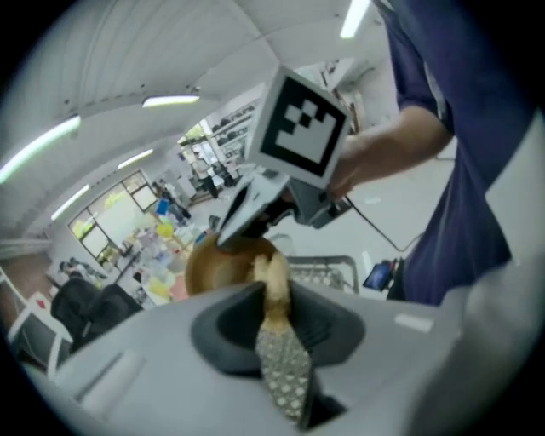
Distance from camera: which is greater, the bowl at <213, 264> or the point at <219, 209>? the point at <219, 209>
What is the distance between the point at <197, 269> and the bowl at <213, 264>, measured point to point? 0.021 meters
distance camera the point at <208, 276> 0.139 meters
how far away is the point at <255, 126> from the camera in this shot 0.065 meters
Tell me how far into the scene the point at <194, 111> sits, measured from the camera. 2.450 meters
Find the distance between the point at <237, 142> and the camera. 3.071 meters
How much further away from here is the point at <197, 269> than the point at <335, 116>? 0.065 meters
